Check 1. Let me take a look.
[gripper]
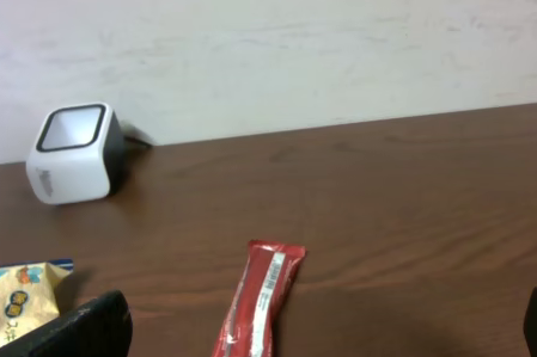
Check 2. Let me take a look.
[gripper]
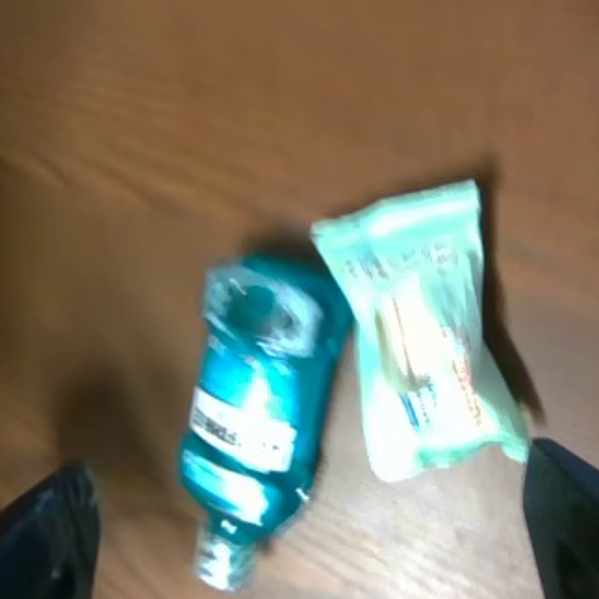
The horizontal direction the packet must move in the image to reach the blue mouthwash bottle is left.
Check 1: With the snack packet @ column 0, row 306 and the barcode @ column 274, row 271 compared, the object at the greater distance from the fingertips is the snack packet.
